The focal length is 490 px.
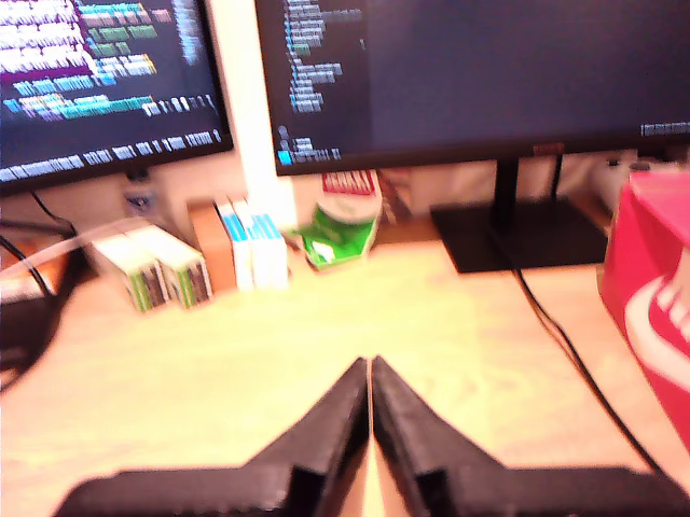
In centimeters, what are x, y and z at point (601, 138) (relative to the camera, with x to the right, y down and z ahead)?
(24.6, -13.2, 49.5)

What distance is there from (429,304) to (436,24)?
10.30 inches

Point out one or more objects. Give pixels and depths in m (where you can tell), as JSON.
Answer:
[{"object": "black cable", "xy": [571, 357]}, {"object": "shoebox", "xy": [652, 292], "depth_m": 0.368}]

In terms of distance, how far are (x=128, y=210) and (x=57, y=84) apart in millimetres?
184

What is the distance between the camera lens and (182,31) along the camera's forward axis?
481 mm

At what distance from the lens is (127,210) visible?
59.1 centimetres

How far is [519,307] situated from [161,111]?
1.312 ft

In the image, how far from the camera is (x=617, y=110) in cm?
48.5

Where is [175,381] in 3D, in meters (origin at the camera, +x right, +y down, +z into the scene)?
(-0.148, 0.092, 0.398)

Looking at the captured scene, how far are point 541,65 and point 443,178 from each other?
208 millimetres

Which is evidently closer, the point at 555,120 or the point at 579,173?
the point at 555,120

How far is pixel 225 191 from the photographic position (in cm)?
62.1

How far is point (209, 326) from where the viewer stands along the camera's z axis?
46.4 centimetres

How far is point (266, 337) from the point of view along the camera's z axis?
44.5 cm

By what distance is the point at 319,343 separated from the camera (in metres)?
0.432

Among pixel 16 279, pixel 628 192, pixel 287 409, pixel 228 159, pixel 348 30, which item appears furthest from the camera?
pixel 228 159

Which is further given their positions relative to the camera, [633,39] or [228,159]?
[228,159]

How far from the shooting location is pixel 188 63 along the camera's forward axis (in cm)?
49.2
